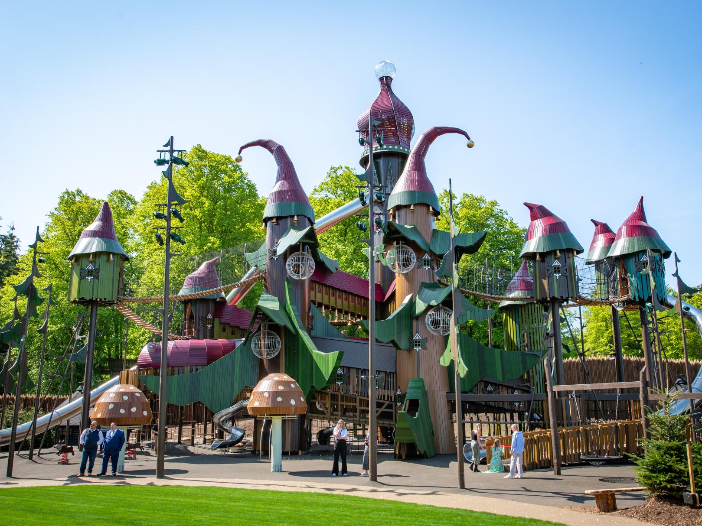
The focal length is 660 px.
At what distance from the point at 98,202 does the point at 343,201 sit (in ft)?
56.2

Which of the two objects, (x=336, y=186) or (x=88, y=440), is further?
(x=336, y=186)

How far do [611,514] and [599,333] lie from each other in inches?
1656

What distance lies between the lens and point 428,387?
27633mm

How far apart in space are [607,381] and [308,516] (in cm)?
3471

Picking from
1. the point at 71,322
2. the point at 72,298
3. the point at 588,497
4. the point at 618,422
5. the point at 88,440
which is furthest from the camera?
the point at 71,322

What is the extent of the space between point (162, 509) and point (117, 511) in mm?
844

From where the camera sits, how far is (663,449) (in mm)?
14086

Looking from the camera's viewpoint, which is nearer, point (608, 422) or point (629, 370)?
point (608, 422)

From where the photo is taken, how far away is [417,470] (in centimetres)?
2172

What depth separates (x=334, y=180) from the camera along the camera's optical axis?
45.2 m

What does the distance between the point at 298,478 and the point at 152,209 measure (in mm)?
27812

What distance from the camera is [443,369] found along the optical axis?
92.3 feet

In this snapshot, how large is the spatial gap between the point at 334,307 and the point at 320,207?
14.0 meters

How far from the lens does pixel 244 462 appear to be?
79.2 ft

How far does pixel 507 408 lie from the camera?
30.8 meters

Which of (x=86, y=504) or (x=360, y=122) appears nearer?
(x=86, y=504)

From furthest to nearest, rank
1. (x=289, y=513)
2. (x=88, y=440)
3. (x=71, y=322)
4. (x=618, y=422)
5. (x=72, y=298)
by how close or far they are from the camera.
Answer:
1. (x=71, y=322)
2. (x=72, y=298)
3. (x=618, y=422)
4. (x=88, y=440)
5. (x=289, y=513)

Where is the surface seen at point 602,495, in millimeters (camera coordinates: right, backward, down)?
(5146, -13403, 4752)

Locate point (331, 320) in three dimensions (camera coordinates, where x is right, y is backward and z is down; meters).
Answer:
(-0.98, -33.75, 2.96)

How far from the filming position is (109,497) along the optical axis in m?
14.3

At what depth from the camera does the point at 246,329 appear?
36.0 metres

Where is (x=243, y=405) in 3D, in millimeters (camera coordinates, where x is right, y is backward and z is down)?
(-4677, -28380, 6169)
